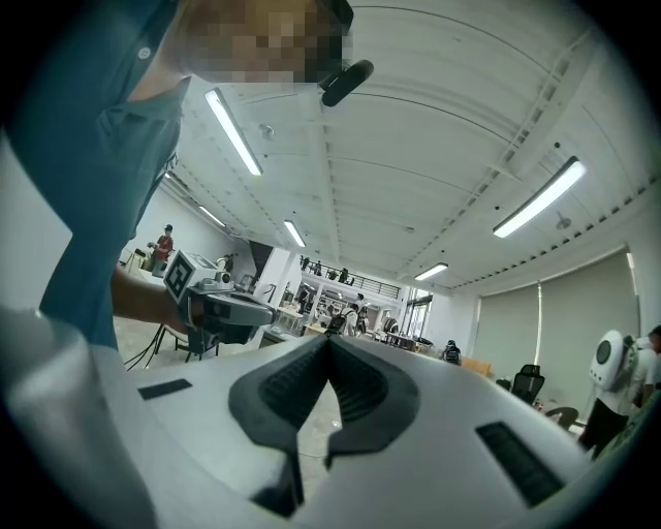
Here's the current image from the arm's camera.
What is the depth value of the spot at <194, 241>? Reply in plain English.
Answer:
Estimated at 13.6 feet.
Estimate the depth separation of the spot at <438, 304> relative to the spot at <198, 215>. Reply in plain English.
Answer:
The spot at <438, 304> is farther by 2.5 feet.
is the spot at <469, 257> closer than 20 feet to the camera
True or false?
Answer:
True.
